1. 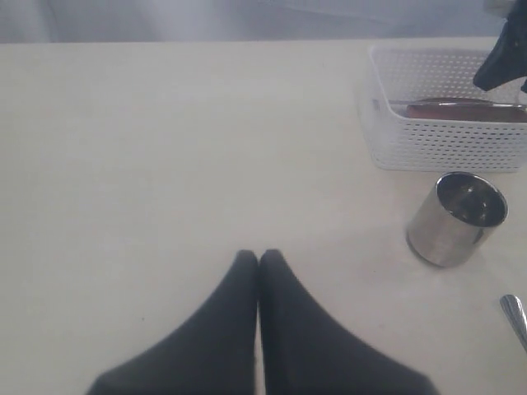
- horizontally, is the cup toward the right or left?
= right
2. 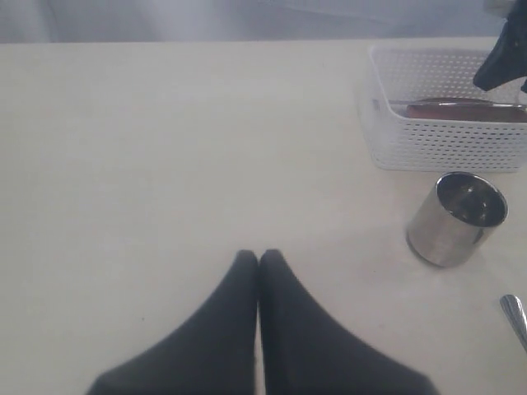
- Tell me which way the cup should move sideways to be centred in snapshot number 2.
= left
